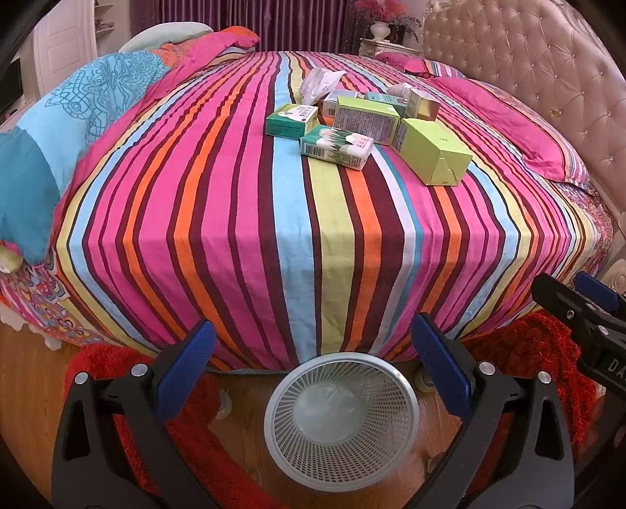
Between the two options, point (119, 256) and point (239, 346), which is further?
point (239, 346)

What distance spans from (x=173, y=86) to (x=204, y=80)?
97 millimetres

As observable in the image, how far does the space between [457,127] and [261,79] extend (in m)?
0.491

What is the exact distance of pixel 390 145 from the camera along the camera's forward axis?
28.8 cm

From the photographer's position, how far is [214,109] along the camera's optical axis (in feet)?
1.150

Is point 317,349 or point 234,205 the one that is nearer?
point 234,205

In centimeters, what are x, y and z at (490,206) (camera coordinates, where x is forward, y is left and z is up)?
(24.2, -22.7, 6.2)

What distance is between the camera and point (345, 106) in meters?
0.255

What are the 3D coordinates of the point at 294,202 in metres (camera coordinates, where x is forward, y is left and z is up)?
(0.216, 0.017, 0.048)

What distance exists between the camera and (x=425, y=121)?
247mm

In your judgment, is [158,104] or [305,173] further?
[158,104]

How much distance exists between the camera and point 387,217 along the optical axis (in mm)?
216

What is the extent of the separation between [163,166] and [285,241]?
0.191m

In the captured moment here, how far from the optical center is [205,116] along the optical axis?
331mm

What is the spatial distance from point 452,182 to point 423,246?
0.319 feet

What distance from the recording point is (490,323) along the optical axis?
1.148 ft

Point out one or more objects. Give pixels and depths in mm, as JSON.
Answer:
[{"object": "striped bed", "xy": [243, 219], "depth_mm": 204}]

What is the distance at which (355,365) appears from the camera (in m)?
0.385
